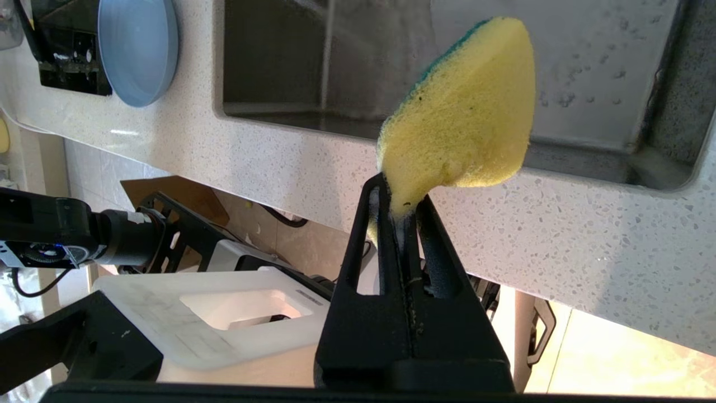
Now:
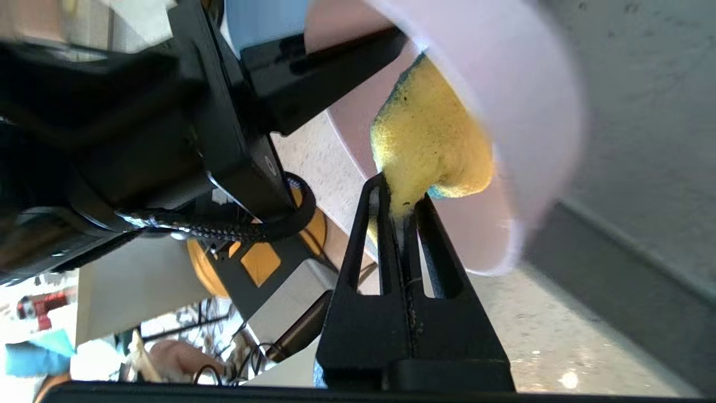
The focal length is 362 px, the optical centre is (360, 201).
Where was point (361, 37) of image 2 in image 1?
out of view
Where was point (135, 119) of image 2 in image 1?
out of view
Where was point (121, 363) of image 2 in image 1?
out of view
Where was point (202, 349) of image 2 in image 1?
out of view
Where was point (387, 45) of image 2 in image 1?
out of view
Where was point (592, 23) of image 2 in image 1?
out of view
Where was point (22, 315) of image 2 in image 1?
out of view
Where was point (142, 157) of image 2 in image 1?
out of view
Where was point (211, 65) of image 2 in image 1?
out of view
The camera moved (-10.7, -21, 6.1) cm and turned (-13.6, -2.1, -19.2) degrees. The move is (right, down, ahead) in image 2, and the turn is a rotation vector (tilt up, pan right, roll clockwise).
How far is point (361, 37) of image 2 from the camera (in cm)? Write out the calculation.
In image 1: out of view, so can't triangulate
Estimated depth ≈ 15.2 cm
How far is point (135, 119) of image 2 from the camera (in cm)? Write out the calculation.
In image 1: out of view, so can't triangulate
Estimated depth ≈ 14.0 cm
